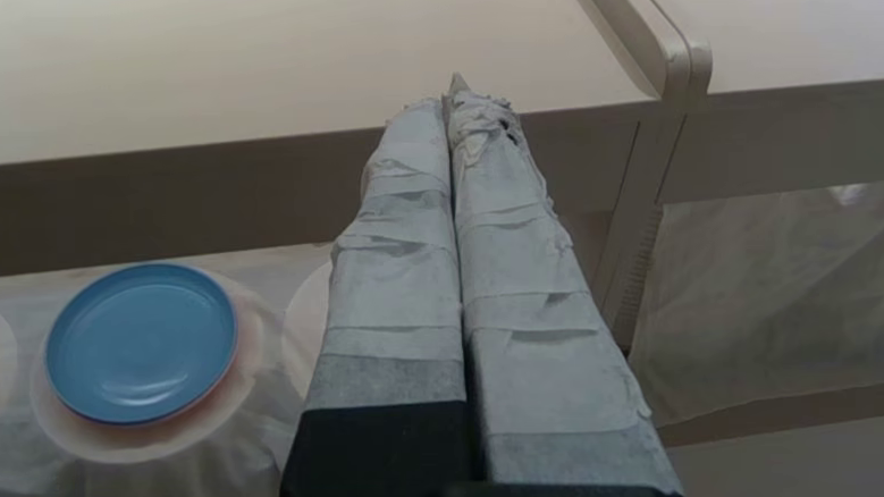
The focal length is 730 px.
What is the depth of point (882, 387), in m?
0.82
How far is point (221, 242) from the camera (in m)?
0.45
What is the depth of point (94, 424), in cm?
70.7
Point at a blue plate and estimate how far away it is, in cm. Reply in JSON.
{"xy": [143, 333], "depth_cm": 78.3}
